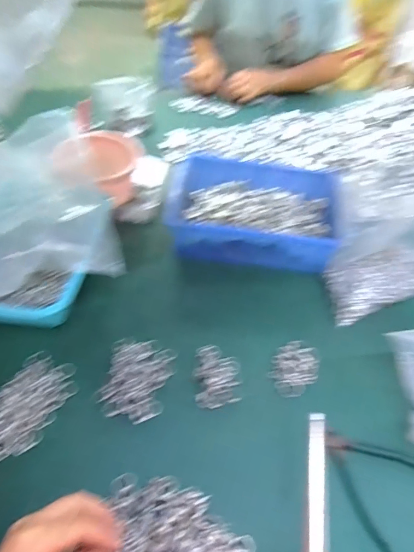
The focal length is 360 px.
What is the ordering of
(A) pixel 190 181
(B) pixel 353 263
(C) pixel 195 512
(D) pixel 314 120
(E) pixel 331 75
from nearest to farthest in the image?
1. (C) pixel 195 512
2. (B) pixel 353 263
3. (A) pixel 190 181
4. (D) pixel 314 120
5. (E) pixel 331 75

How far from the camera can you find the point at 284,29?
38.52 inches

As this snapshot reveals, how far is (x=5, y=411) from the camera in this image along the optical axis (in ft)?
1.38

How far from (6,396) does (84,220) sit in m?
0.25

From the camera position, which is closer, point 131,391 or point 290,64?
point 131,391

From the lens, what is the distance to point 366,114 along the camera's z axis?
86.2 cm

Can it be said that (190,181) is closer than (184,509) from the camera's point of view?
No

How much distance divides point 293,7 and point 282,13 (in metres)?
0.03

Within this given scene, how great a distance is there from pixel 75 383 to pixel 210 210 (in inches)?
14.27

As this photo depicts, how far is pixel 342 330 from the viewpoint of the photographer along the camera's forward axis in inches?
21.59

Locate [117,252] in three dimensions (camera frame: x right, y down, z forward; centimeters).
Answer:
(-12.2, -3.0, 50.3)

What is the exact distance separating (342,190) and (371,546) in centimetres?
59.2

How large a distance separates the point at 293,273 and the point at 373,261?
0.453 feet

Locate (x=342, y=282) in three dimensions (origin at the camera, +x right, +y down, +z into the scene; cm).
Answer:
(22.0, 1.2, 57.1)

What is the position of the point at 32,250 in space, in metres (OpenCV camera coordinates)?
(-0.221, -0.031, 0.471)

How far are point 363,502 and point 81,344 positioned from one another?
0.41m

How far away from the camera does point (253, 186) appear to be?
2.251ft

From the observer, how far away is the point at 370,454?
16.29 inches

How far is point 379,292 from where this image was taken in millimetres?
545

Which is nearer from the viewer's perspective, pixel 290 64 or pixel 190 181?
pixel 190 181

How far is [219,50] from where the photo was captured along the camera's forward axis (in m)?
1.06

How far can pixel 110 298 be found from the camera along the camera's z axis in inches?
21.88

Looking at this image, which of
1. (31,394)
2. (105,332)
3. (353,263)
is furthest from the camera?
(353,263)
